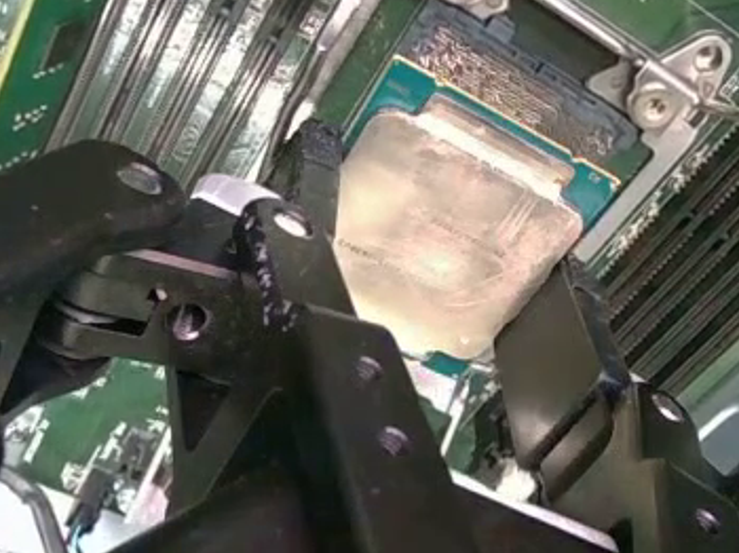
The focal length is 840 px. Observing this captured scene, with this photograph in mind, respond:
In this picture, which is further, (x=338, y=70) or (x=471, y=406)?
(x=471, y=406)

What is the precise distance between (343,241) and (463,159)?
2.6 cm

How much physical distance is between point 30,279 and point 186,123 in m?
0.094

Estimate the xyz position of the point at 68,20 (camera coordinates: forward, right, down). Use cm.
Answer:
(14.6, -5.2, -4.5)

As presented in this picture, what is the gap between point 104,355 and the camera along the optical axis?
101 mm

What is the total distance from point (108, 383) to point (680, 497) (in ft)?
0.518

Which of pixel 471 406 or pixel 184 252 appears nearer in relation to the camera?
pixel 184 252

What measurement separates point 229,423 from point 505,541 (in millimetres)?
35

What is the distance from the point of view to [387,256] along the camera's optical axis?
0.148m

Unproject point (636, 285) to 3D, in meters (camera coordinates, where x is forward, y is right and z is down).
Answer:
(0.193, 0.062, 0.002)

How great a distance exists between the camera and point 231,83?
0.168 m

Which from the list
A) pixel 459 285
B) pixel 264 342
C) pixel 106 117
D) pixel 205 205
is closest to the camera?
pixel 264 342

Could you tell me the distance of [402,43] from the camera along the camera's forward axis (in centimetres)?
16.1

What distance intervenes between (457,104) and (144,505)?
0.523 feet

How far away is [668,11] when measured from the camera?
0.159 m

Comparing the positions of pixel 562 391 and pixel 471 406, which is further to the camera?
pixel 471 406

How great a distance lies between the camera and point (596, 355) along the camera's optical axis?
12.9cm

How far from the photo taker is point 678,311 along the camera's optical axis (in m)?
0.197

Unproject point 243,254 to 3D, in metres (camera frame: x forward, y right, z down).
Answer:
(0.110, -0.016, -0.003)

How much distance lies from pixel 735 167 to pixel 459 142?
0.074 m

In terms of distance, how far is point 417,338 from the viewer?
0.517 feet

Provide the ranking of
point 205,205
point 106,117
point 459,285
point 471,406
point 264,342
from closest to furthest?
point 264,342
point 205,205
point 459,285
point 106,117
point 471,406

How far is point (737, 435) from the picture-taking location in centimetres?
20.1
